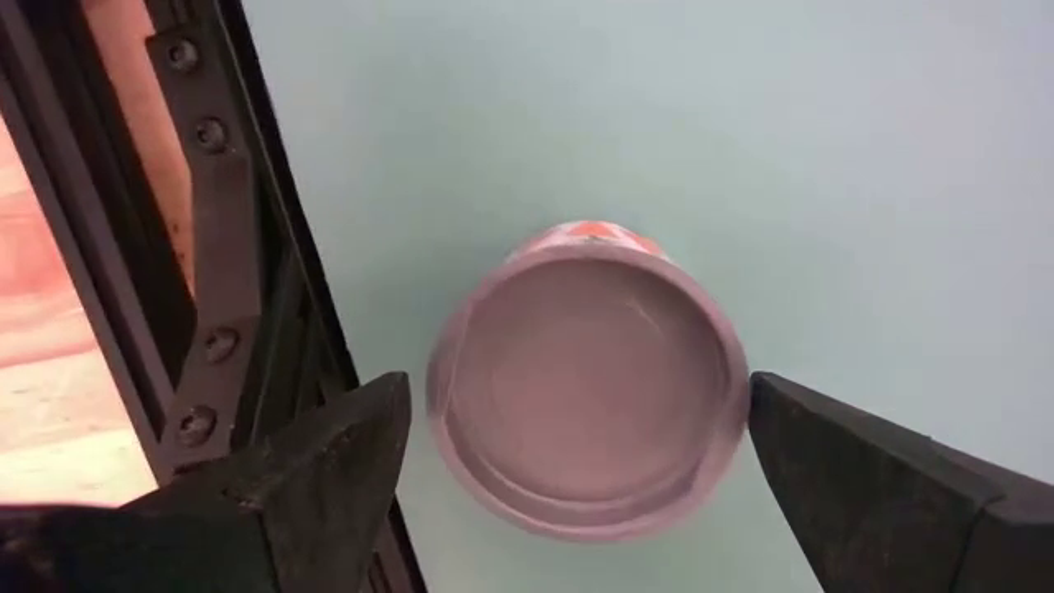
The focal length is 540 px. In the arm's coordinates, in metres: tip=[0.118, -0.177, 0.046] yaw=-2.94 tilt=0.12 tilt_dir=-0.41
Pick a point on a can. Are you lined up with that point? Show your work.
Can: at (587, 391)
Spot straight below the gripper: (581, 394)
Error right in the image ≈ 0.001 m
Error up in the image ≈ 0.000 m
Image right, in the arm's axes = (cos(yaw), sin(yaw)) = (cos(-2.94), sin(-2.94)) = (-0.980, -0.200)
Image up, in the arm's axes = (-sin(yaw), cos(yaw)) = (0.200, -0.980)
Move = error right × image right + error up × image up = 0.001 × (-0.980, -0.200) + 0.000 × (0.200, -0.980) = (-0.001, 0.000) m
New position = tip + move = (0.118, -0.177) + (-0.001, 0.000) = (0.117, -0.177) m
Distance to move = √((-0.001)² + 0.000²) = 0.001 m
Lined up (within 0.02 m)? 0.001 < 0.02, so yes
